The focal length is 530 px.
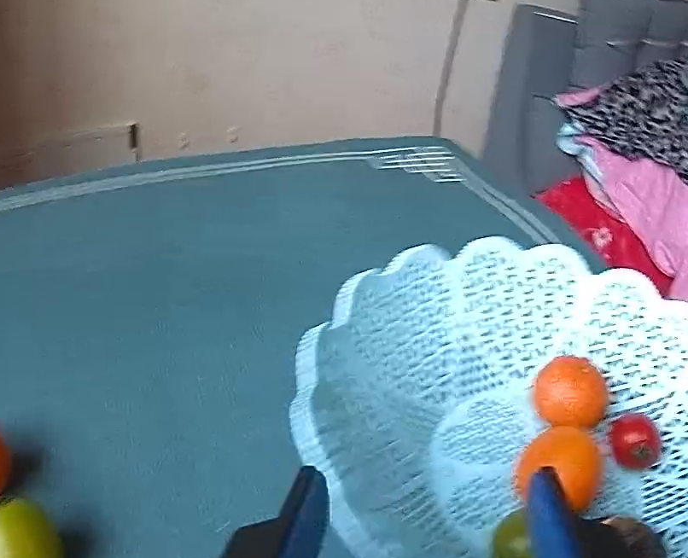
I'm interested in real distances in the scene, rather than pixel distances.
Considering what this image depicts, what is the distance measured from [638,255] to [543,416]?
3.932 ft

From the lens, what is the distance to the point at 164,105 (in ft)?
4.264

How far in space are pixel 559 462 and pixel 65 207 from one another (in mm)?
395

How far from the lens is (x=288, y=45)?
133.9cm

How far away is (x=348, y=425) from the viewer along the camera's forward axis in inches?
7.74

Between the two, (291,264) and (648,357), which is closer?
(648,357)

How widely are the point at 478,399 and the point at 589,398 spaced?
56 millimetres

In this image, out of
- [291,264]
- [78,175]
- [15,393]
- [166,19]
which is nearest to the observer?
[15,393]

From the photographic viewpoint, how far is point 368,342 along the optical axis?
230 millimetres

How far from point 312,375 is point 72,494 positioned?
0.392ft

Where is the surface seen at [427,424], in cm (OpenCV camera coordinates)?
(3.8, 6.7, 23.3)

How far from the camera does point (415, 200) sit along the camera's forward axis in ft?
1.401

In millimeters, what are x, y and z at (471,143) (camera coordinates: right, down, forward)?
(425, -475, 1738)

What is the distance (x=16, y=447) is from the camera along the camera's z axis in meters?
0.203

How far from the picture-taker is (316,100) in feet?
4.783

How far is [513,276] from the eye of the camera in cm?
27.0

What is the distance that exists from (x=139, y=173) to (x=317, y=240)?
192 mm

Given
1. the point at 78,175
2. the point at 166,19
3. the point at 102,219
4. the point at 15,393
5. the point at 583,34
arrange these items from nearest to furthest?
the point at 15,393, the point at 102,219, the point at 78,175, the point at 166,19, the point at 583,34

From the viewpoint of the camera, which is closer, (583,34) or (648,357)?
(648,357)

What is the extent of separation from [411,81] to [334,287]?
4.481ft

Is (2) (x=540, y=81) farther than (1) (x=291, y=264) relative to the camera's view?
Yes

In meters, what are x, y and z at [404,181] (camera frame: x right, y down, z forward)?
(0.051, -0.087, 0.458)

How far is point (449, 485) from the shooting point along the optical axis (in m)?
0.207
